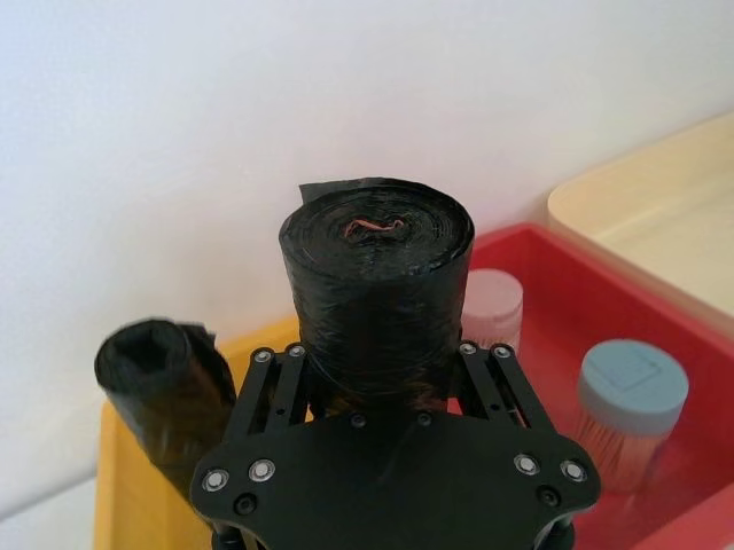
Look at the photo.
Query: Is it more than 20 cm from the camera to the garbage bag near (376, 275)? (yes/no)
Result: No
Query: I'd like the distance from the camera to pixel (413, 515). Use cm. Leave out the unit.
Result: 9.4
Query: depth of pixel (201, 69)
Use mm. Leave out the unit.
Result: 250
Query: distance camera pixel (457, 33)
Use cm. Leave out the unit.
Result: 32.7
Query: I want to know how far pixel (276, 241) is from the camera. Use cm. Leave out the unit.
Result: 31.6
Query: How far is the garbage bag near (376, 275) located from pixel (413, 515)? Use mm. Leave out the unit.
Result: 54
